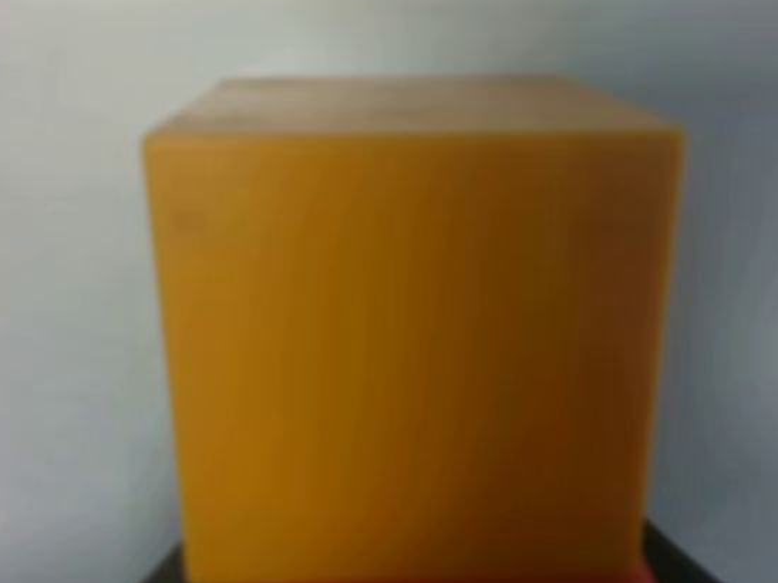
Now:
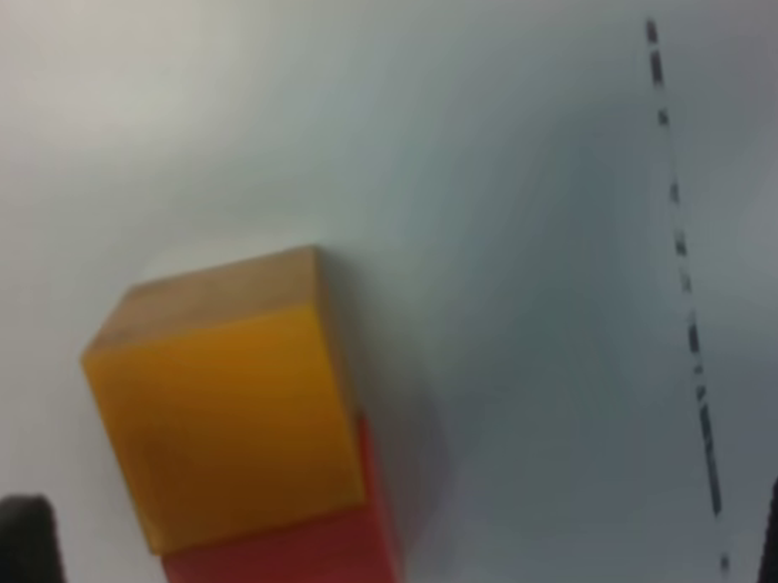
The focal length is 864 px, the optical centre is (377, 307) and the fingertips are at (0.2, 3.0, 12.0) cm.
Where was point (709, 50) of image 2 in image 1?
out of view
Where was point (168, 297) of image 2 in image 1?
[314, 98]
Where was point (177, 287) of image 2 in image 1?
[324, 90]
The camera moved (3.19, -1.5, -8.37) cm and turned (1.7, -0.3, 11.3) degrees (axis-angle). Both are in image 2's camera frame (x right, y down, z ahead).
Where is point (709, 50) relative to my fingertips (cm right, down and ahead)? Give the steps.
In image 1: out of view, so can't triangulate
Depth by eye: about 18.2 cm
Right of the camera = (x - centre x) * depth / focal length = (709 - 377) * 18.2 / 864 = 7.0 cm
Down from the camera = (y - centre y) * depth / focal length = (50 - 307) * 18.2 / 864 = -5.4 cm
Offset = (right, down, depth) - fingertips = (7.0, -5.4, 18.2) - (0.2, 3.0, 12.0) = (6.8, -8.4, 6.2) cm
Between the fingers? no
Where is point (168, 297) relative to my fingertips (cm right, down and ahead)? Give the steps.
In image 1: (314, 98)
Lens distortion: small
Corrected for the turn = (314, 98) rotated by (-1.7, 0.3, -11.3) degrees = (282, 141)
Parallax in y = 141 - 297 = -156 px
Pixels from centre = 141 - 307 = -166 px
Depth = (focal length * move down - pixels from centre * move ahead) / parallax = (864 * (-1.5) - (-166) * (-8.37)) / (-156) = (-1296 - 1389.42) / (-156) = -2685.42 / (-156) = 17.2 cm
Right of the camera = (x - centre x) * depth / focal length = (168 - 377) * 17.2 / 864 = -4.2 cm
Down from the camera = (y - centre y) * depth / focal length = (297 - 307) * 17.2 / 864 = -0.2 cm
Offset = (right, down, depth) - fingertips = (-4.2, -0.2, 17.2) - (0.2, 3.0, 12.0) = (-4.4, -3.2, 5.2) cm
Between the fingers? no
